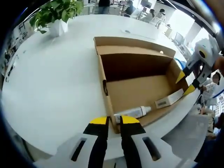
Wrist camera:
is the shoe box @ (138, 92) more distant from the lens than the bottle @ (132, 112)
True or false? true
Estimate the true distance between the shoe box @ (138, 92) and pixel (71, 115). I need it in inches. 8.1 in
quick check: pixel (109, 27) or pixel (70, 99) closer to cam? pixel (70, 99)
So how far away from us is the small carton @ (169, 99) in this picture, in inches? 6.3 in
